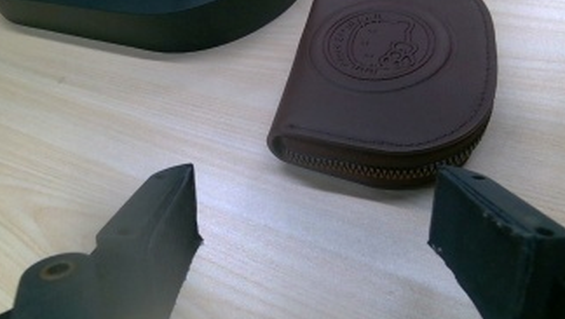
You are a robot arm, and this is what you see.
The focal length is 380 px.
From the camera's viewpoint, the farther of pixel (108,161) and pixel (368,65) is pixel (108,161).
The estimated depth of the brown zip pouch at (394,75) from the camera is 155 mm.
Out of pixel (222,293) and pixel (456,192), the one further from the camera is pixel (222,293).
As for pixel (349,215) and pixel (126,140), the farther away is pixel (126,140).
